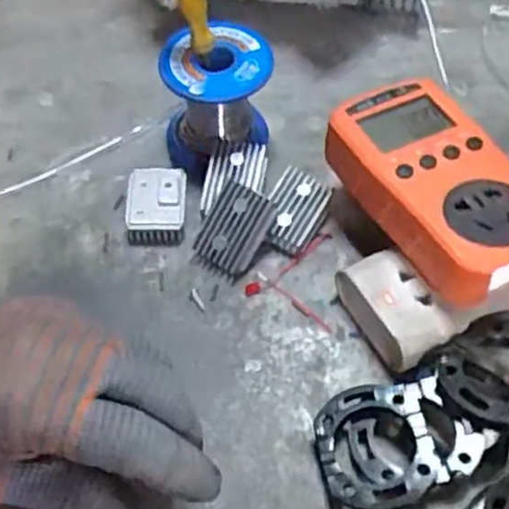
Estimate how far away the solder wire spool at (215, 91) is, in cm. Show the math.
Opposite edges: (188, 28), (189, 175)
True span ≈ 8.7 cm
Apparent span = √((189 − 188)² + (175 − 28)²) = 147 px
Focal length ≈ 690 px
Distance = focal length × true span / apparent span = 690 × 8.7 / 147 = 40.8 cm
